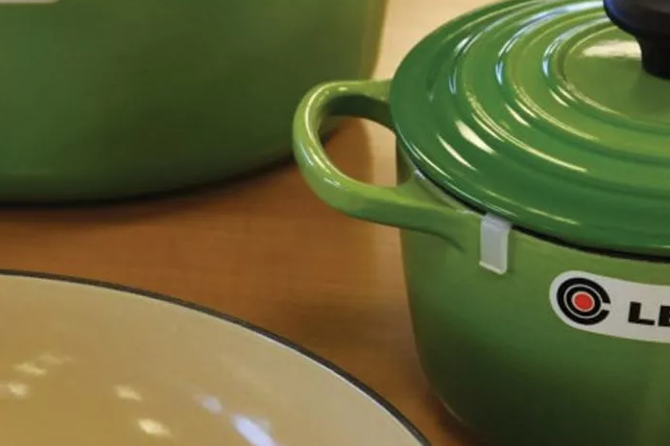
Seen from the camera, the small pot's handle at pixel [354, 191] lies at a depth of 63 cm.
